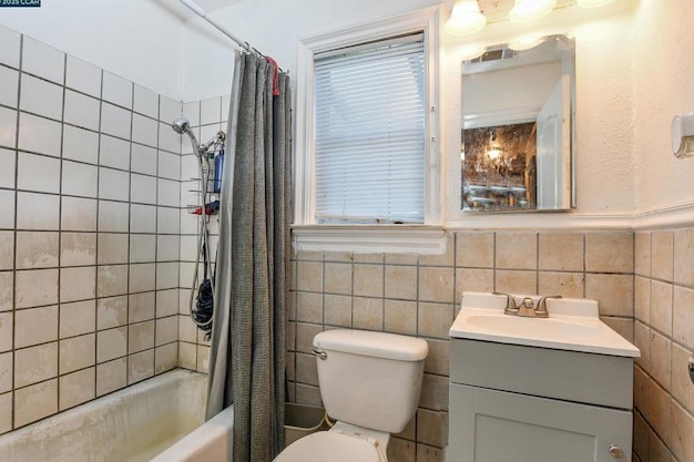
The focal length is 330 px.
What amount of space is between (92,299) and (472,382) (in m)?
1.66

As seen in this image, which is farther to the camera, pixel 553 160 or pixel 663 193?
pixel 553 160

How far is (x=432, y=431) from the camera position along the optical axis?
1397 millimetres

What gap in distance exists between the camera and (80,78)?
1512 mm

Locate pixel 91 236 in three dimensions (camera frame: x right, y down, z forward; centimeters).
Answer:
(-119, 3, 155)

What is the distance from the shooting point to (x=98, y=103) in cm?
158

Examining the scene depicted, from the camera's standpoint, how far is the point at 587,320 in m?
1.18

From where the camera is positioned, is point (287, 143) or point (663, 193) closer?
point (663, 193)

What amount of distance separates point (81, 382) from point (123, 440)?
0.34 meters

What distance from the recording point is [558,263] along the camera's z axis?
1252 millimetres

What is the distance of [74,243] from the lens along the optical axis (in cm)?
148

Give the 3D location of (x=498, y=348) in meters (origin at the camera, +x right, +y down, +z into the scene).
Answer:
(0.45, 0.35, 0.97)

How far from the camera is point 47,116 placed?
1.39 m

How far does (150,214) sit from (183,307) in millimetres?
575

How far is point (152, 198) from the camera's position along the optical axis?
1841 mm

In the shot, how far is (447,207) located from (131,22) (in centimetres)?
188

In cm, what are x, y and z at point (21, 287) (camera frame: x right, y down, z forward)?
(-128, 22, 132)

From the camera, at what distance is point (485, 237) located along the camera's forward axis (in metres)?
1.35

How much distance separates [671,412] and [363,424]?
957 mm

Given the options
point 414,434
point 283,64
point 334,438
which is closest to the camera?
point 334,438

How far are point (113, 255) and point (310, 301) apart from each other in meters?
1.00

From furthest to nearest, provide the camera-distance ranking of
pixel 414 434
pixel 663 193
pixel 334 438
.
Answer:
pixel 414 434 > pixel 334 438 > pixel 663 193

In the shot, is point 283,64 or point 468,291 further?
point 283,64
